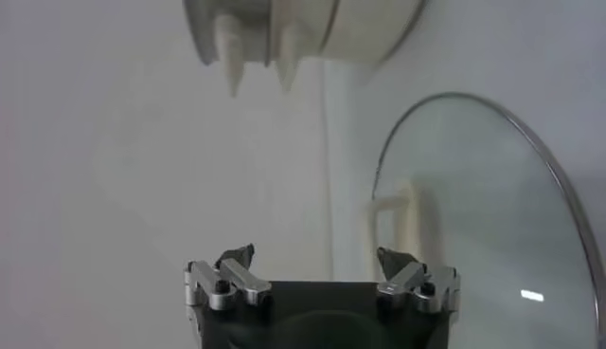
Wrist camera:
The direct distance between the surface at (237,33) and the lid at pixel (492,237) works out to 27 cm.
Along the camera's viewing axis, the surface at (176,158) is 63 cm out.
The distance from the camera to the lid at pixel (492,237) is 24 cm.
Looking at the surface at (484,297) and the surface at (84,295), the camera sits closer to the surface at (484,297).
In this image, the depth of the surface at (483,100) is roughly 24 cm.
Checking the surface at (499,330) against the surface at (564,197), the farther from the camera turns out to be the surface at (499,330).
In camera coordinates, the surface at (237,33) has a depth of 27 cm.
